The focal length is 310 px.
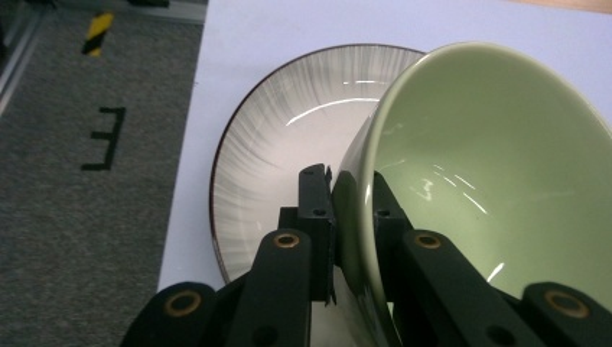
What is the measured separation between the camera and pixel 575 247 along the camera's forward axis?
0.109 m

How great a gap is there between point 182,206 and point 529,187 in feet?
0.502

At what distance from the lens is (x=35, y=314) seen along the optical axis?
639mm

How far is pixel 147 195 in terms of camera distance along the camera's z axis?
770 mm

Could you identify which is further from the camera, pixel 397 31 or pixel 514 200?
pixel 397 31

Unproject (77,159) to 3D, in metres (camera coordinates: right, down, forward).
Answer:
(-0.576, -0.035, 0.782)

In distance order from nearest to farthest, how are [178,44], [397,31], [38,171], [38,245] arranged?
[397,31]
[38,245]
[38,171]
[178,44]

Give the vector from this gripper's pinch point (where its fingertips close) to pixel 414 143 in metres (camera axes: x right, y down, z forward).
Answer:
(0.038, -0.020, 0.023)

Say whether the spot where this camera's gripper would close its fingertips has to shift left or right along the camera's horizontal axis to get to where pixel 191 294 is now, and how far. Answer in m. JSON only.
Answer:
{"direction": "left", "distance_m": 0.031}

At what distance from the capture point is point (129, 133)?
0.831m

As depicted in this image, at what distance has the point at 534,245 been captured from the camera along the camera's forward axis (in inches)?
4.94

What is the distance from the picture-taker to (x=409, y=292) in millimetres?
64

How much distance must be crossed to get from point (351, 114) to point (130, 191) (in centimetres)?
74.7

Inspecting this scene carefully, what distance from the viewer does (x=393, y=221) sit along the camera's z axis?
0.075 meters

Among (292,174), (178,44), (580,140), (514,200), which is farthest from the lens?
(178,44)

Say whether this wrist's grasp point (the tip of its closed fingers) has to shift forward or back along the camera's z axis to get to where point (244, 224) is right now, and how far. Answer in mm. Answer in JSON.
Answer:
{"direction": "forward", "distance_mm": 27}

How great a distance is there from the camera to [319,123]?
0.179m

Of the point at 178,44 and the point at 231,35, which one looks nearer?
the point at 231,35

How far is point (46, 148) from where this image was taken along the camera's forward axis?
2.570ft

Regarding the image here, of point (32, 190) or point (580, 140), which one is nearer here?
point (580, 140)

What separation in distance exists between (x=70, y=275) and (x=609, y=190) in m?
0.867

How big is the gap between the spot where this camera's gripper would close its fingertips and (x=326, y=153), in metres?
0.064

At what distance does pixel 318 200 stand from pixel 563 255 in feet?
0.321

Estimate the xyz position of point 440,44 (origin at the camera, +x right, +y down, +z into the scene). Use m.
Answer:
(0.103, -0.099, 0.239)

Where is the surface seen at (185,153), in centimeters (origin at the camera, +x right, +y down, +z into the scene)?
(-6.5, -1.1, 16.9)

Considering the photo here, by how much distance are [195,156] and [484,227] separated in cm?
14.6
